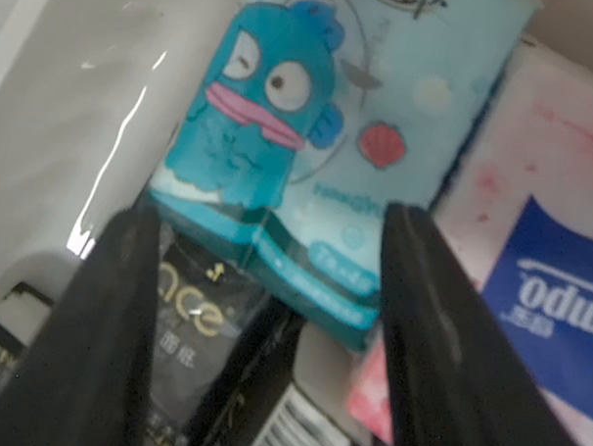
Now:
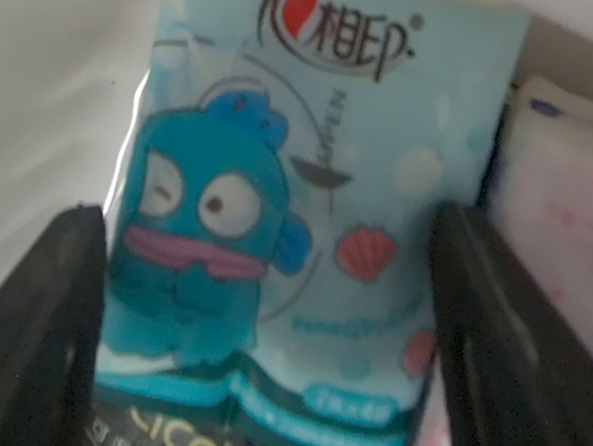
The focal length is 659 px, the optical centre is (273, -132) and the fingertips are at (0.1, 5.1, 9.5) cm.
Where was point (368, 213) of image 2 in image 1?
[389, 114]
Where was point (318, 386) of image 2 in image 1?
[321, 244]
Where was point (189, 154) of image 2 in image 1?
[268, 39]
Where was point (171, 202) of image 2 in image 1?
[247, 71]
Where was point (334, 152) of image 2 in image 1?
[373, 62]
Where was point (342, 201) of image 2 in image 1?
[372, 100]
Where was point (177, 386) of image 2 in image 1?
[215, 219]
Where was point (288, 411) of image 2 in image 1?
[293, 261]
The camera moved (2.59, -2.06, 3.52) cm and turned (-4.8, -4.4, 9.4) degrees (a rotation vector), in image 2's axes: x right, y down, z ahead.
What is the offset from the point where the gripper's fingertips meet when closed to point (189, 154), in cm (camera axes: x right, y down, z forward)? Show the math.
In image 1: (268, 39)
Lens distortion: small
Without the rotation = (268, 39) rotated by (4.8, 4.4, -9.4) degrees = (341, -24)
Parallax in y = -24 - 154 = -178 px
Pixels from centre = -24 - (-132) = 108 px
Depth = (focal length * move down - pixels from centre * move ahead) / parallax = (659 * (-2.06) - 108 * 3.52) / (-178) = (-1357.54 - 380.16) / (-178) = -1737.7 / (-178) = 9.8 cm
Right of the camera: about -1.2 cm
Down from the camera: about 3.9 cm
Offset = (right, down, depth) - fingertips = (-1.2, 3.9, 9.8) - (0.1, 5.1, 9.5) = (-1.3, -1.2, 0.3) cm
Between the fingers? maybe
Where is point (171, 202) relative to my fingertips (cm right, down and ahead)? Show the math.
In image 1: (247, 71)
Lens distortion: small
Without the rotation = (247, 71) rotated by (4.8, 4.4, -9.4) degrees = (326, 10)
Parallax in y = 10 - 202 = -192 px
Pixels from centre = 10 - (-132) = 142 px
Depth = (focal length * move down - pixels from centre * move ahead) / parallax = (659 * (-2.06) - 142 * 3.52) / (-192) = (-1357.54 - 499.84) / (-192) = -1857.38 / (-192) = 9.7 cm
Right of the camera: about -1.5 cm
Down from the camera: about 4.6 cm
Offset = (right, down, depth) - fingertips = (-1.5, 4.6, 9.7) - (0.1, 5.1, 9.5) = (-1.6, -0.5, 0.2) cm
Between the fingers? yes
